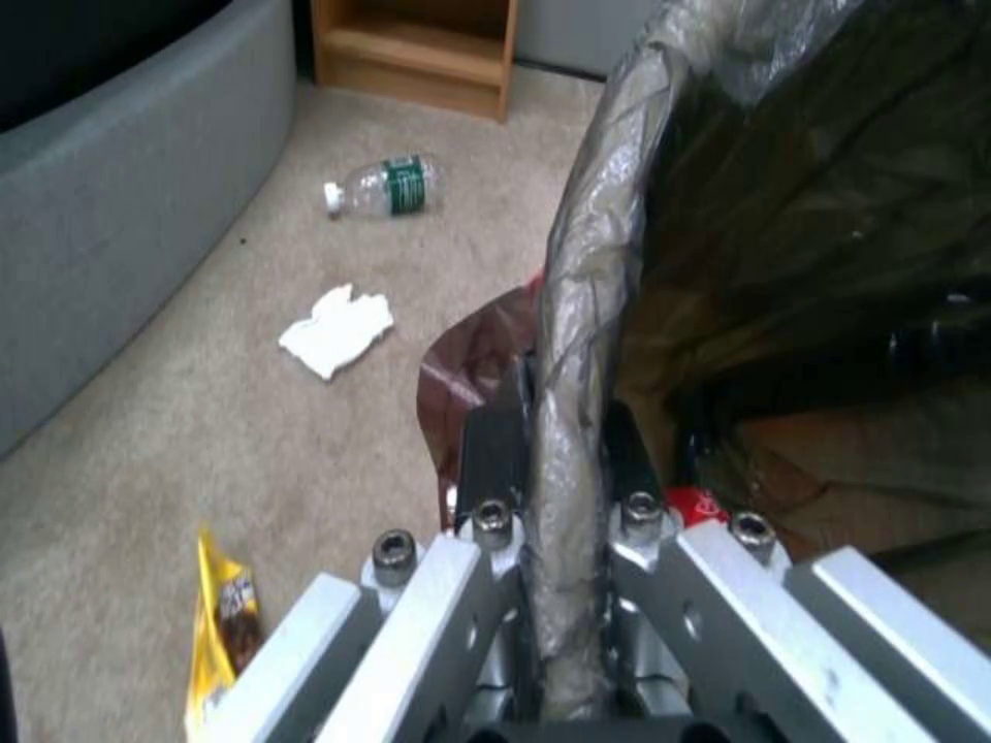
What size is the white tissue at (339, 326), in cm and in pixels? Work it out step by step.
Actual size ~ 11.3 cm
Edges: (302, 361), (373, 295)
Size in pixels = sqrt((373 - 302)**2 + (361 - 295)**2) = 97 px
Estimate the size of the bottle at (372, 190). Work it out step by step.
Actual size ~ 17.6 cm
Edges: (326, 198), (442, 179)
Size in pixels = sqrt((442 - 326)**2 + (198 - 179)**2) = 118 px
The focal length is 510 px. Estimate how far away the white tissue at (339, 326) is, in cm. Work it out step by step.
Distance from the camera = focal length * actual size / size in pixels = 510 * 11.3 / 97 = 59.4 cm
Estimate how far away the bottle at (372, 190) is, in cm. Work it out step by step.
Distance from the camera = focal length * actual size / size in pixels = 510 * 17.6 / 118 = 76.1 cm
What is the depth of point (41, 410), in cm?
46.1
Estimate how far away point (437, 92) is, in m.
1.059
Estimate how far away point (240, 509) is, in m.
0.458
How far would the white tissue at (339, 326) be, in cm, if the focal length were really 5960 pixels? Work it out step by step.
Distance from the camera = focal length * actual size / size in pixels = 5960 * 11.3 / 97 = 694.3 cm
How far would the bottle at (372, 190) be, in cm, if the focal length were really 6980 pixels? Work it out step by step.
Distance from the camera = focal length * actual size / size in pixels = 6980 * 17.6 / 118 = 1041.1 cm
